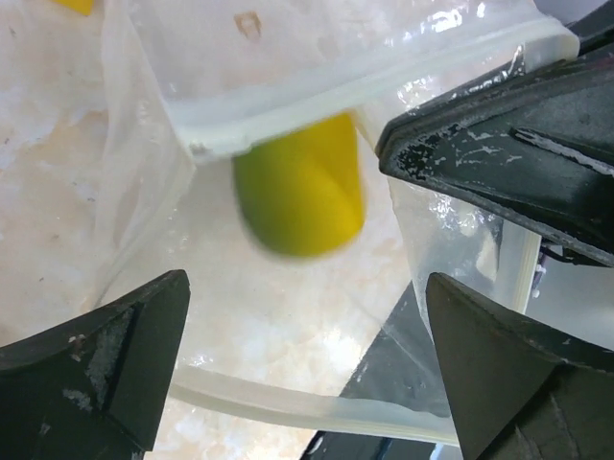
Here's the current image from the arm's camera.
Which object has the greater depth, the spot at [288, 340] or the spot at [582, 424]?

spot at [288, 340]

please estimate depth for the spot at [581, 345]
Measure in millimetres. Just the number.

84

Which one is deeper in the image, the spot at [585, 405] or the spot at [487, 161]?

spot at [487, 161]

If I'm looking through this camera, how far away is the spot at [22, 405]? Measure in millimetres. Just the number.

63

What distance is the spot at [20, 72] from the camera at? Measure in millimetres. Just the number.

207

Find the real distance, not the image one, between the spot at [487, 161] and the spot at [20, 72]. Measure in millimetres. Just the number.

224

